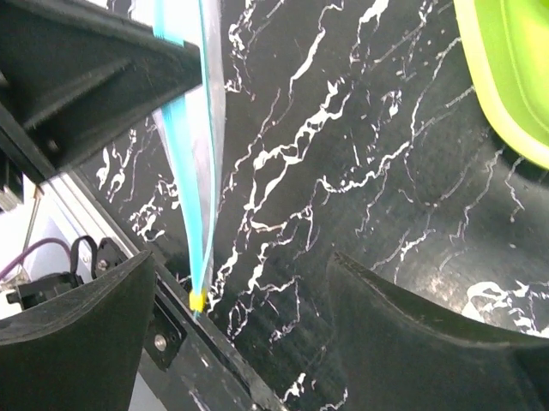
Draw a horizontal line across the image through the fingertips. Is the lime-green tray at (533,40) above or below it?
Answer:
above
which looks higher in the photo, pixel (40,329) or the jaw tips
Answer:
the jaw tips
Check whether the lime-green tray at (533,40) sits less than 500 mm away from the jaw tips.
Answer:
yes
